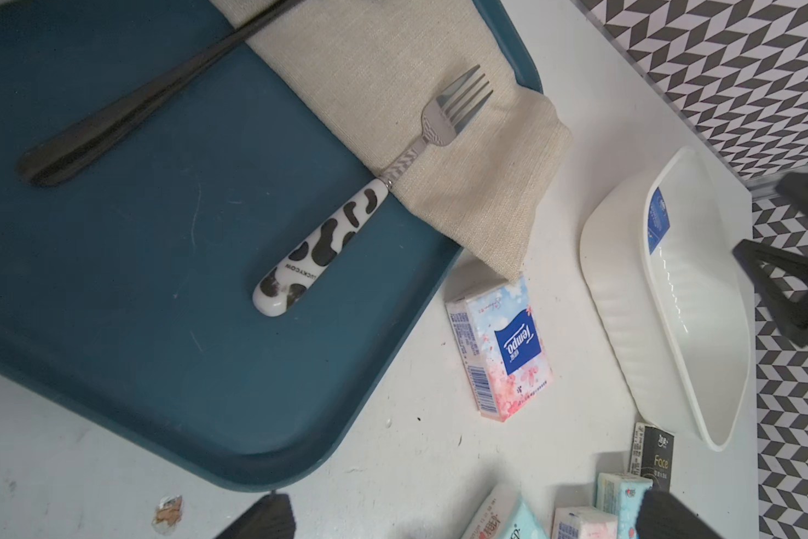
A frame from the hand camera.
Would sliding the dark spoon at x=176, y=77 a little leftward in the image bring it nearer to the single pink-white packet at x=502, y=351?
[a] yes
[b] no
[b]
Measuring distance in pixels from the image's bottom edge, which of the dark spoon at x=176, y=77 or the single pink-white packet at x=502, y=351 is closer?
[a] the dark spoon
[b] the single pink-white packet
[b]
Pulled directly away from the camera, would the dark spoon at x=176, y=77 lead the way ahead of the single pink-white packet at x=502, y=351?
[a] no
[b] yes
[a]
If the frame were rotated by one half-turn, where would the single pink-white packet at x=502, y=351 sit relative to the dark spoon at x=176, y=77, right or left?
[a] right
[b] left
[b]
